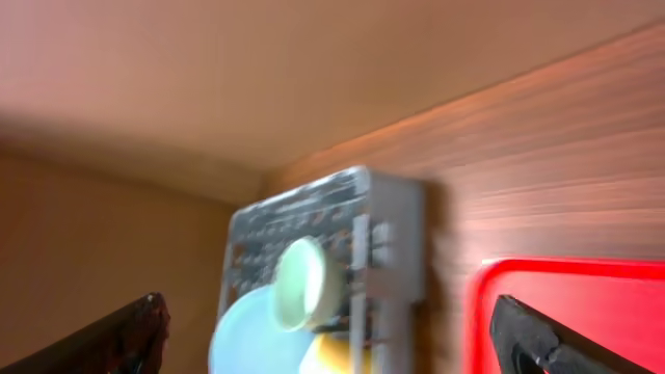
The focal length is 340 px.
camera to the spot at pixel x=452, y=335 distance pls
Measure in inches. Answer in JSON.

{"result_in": 15}

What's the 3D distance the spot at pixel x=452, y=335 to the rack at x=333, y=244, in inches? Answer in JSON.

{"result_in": 8}

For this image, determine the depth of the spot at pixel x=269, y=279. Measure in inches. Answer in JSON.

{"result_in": 26}

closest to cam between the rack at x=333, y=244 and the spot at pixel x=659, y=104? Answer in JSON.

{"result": "spot at pixel x=659, y=104"}

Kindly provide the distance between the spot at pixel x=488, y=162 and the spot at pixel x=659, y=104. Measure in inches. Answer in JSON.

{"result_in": 6}

